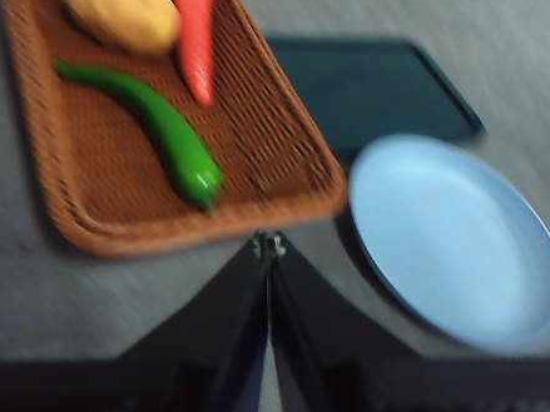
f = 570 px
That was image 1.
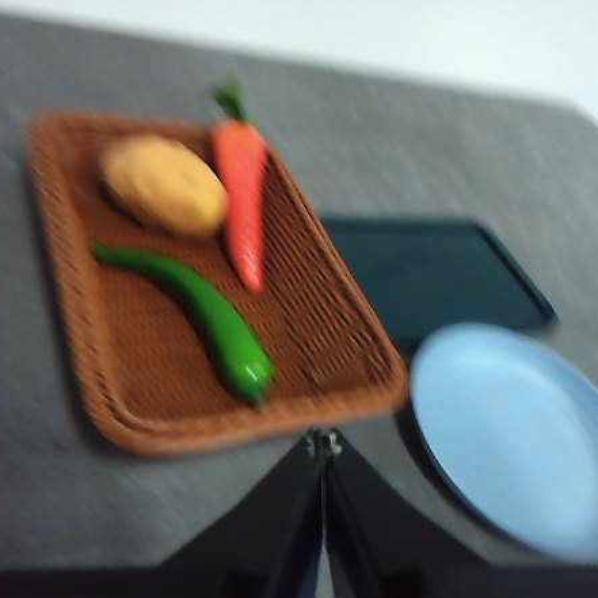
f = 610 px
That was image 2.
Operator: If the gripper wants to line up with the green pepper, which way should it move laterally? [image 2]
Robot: left
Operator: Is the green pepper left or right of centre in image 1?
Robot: left
